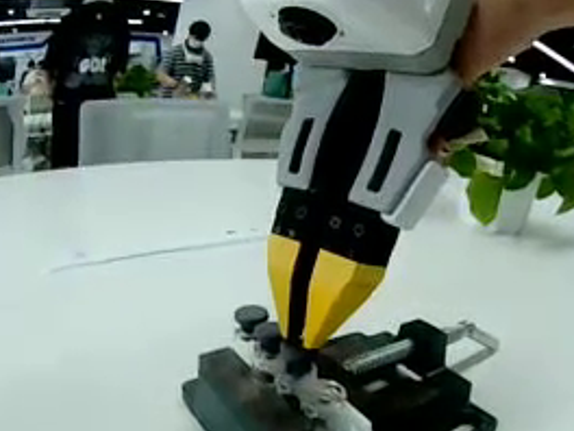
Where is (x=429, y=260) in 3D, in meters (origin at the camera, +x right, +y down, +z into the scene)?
(0.185, 0.056, 0.576)

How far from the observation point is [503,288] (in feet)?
1.631

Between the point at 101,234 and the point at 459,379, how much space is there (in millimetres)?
476

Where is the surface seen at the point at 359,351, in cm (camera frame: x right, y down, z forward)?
(4.6, 8.8, 28.8)

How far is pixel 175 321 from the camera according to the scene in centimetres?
36.8

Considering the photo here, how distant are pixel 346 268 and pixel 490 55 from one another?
4.47 inches

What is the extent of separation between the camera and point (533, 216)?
0.996 m

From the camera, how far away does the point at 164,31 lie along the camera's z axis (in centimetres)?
561.5

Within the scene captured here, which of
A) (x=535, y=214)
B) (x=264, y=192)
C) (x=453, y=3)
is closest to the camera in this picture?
(x=453, y=3)

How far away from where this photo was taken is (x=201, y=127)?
1.308 meters

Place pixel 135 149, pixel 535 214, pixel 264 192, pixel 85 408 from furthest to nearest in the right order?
1. pixel 135 149
2. pixel 535 214
3. pixel 264 192
4. pixel 85 408

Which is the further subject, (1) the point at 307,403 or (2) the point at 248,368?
(2) the point at 248,368

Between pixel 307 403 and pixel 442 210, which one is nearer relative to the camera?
pixel 307 403

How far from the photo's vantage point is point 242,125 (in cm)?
315.0

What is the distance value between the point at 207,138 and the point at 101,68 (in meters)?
1.128

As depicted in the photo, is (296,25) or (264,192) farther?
(264,192)

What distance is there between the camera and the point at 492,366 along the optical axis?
0.325 meters

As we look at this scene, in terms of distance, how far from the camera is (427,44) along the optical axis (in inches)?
6.15

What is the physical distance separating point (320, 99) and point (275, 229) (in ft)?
0.214

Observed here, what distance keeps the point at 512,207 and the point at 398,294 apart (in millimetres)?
397

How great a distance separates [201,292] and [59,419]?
203 millimetres

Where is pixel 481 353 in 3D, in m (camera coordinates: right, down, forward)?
(0.159, 0.112, 0.341)

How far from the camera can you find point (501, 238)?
730 millimetres
